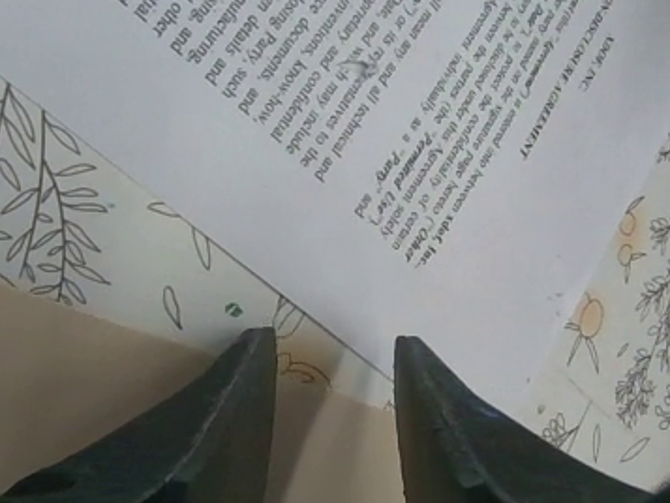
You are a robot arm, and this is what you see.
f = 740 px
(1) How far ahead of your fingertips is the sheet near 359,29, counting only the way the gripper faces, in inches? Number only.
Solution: 2.3
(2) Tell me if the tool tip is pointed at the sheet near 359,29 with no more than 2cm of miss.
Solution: no
